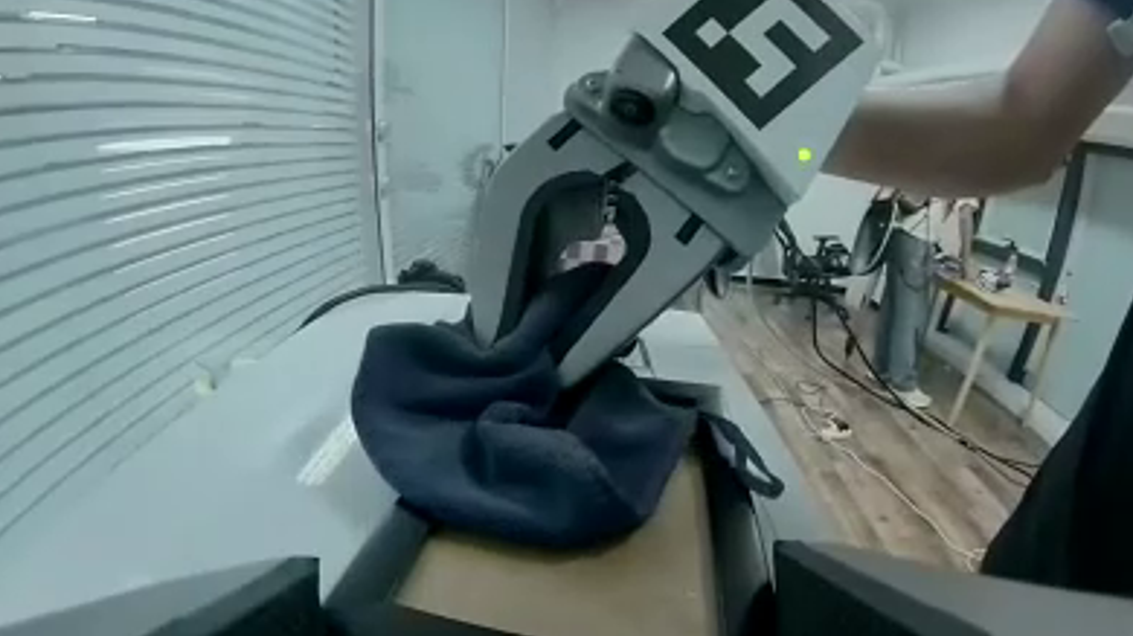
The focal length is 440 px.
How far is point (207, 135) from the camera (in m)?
0.345
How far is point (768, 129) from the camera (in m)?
0.130
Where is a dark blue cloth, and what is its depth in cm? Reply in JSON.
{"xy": [521, 480], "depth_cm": 13.2}
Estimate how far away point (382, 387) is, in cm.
15.8
